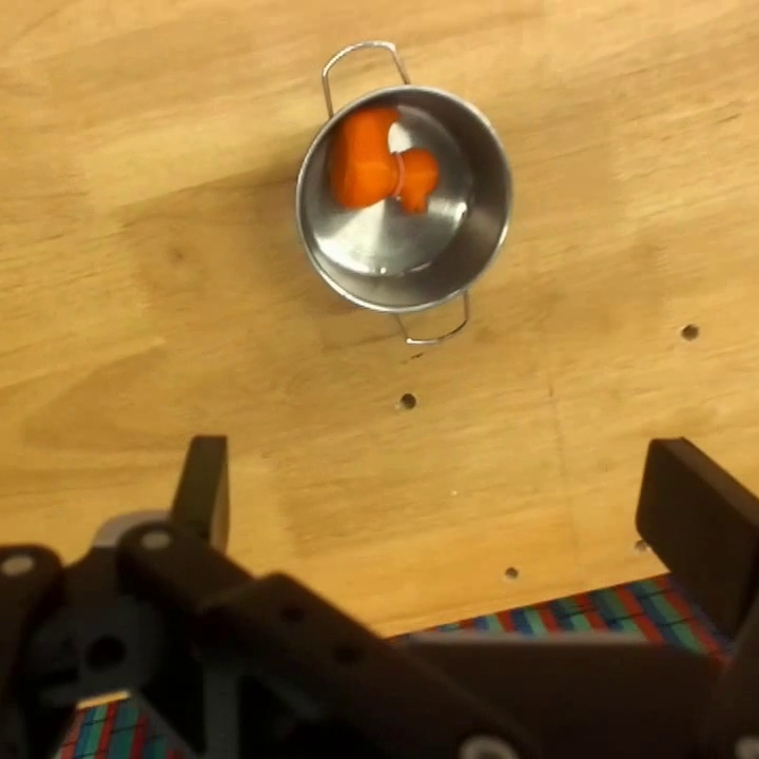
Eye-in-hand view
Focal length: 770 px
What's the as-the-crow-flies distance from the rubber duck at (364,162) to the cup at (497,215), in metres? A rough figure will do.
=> 0.07 metres
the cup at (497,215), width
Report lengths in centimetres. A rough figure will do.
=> 10 centimetres
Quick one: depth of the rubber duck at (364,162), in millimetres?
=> 353 millimetres
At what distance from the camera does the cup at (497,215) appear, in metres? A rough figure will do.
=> 0.37 metres
